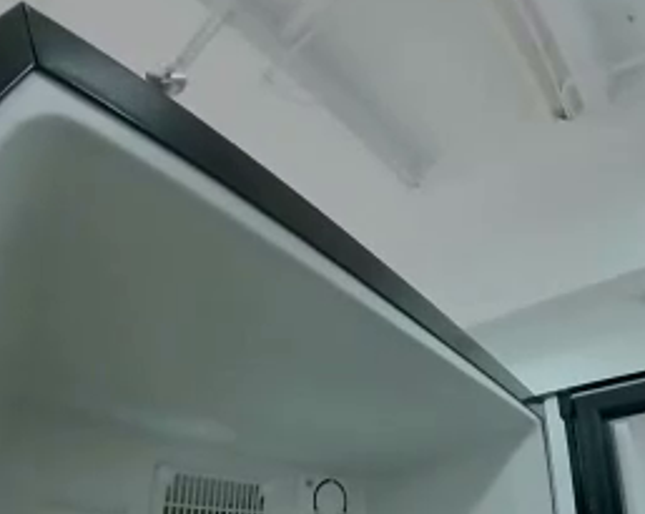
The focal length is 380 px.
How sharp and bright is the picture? Soft, slightly blurry and rather dim
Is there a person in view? No, there is nobody in view.
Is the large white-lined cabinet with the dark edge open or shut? It is open.
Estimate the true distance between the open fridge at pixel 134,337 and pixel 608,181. Measured point to point, the open fridge at pixel 134,337 and pixel 608,181 are 93.0 inches apart.
